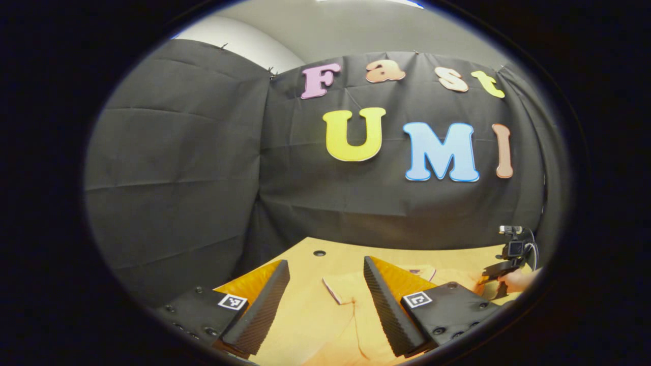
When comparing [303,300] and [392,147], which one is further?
[392,147]

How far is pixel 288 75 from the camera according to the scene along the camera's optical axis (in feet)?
3.789

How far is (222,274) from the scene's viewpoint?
0.755m

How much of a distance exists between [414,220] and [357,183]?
0.371 meters

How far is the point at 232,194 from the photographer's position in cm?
95.5

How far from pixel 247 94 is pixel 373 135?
1.085 metres

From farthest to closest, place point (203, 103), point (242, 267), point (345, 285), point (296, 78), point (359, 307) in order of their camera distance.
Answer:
point (296, 78), point (242, 267), point (203, 103), point (345, 285), point (359, 307)

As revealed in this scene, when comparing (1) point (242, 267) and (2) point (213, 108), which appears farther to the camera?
(1) point (242, 267)

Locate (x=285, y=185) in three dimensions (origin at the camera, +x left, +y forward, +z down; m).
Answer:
(0.272, 1.068, -0.007)

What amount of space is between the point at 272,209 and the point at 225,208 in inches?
13.21

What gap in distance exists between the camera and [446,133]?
2.190ft

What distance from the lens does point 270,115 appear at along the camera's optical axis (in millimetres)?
1193

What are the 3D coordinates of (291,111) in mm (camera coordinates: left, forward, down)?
(265, 1109, -661)

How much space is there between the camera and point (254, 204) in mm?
1122

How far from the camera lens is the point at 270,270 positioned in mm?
117

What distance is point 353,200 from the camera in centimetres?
85.7

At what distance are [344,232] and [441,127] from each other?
34.25 inches

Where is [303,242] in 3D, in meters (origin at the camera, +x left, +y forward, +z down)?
(0.116, 0.821, 0.342)

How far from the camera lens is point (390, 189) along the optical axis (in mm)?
774

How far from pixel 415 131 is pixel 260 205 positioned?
116.3 cm

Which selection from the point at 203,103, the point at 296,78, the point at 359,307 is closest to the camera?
the point at 359,307

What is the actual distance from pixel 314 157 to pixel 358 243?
2.087 feet

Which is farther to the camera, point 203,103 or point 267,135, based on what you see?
point 267,135
